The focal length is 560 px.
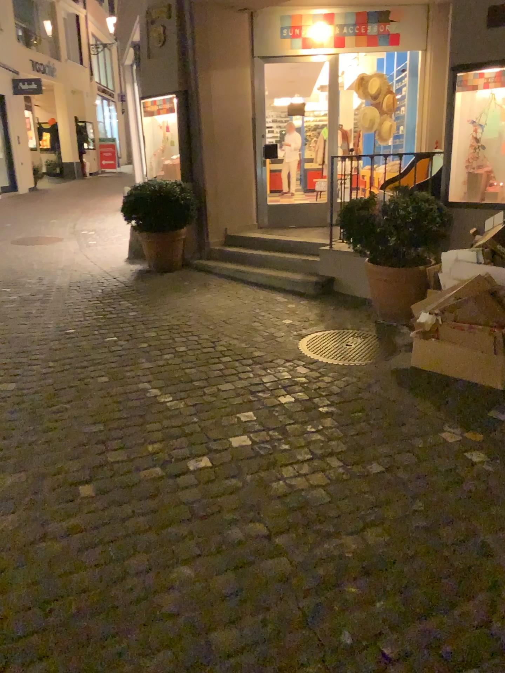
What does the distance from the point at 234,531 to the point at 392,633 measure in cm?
68

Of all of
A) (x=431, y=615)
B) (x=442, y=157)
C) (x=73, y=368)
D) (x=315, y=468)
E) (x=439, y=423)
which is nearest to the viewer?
(x=431, y=615)

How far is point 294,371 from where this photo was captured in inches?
141

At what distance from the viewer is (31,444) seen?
8.95ft

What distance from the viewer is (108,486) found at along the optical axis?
2389 mm

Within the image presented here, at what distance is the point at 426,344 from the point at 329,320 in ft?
3.74

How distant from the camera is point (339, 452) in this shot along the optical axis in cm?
265

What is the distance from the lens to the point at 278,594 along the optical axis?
5.94 ft

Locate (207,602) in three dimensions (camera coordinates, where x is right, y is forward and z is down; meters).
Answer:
(-0.14, 1.78, 0.87)

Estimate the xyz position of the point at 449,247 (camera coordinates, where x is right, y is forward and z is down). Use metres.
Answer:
(1.56, 4.39, -0.65)

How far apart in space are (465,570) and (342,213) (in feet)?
9.96

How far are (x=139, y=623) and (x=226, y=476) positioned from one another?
84cm

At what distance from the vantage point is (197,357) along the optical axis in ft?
12.5

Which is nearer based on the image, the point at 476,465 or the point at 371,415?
the point at 476,465

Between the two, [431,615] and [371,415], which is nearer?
[431,615]

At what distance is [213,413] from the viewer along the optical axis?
3035mm

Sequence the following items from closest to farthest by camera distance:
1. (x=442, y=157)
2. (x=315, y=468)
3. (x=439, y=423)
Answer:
1. (x=315, y=468)
2. (x=439, y=423)
3. (x=442, y=157)

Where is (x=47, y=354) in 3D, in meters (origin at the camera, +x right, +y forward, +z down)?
(-1.42, 3.87, 0.18)

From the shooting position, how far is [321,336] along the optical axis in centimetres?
420

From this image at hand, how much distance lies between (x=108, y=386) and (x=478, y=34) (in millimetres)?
3496

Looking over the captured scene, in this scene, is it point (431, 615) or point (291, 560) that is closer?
point (431, 615)

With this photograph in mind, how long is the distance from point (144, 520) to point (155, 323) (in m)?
2.51

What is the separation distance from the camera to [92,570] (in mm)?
1900
